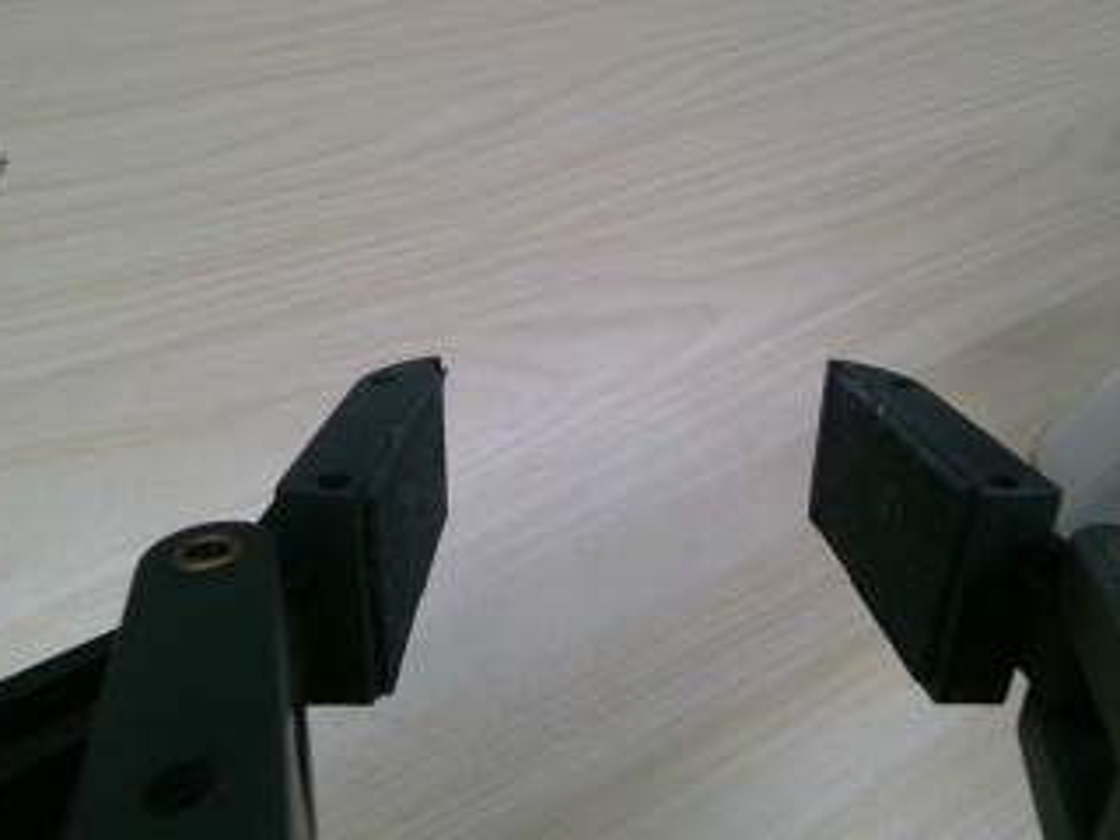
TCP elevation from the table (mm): 85
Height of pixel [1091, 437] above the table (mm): 28
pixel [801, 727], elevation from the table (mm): 0
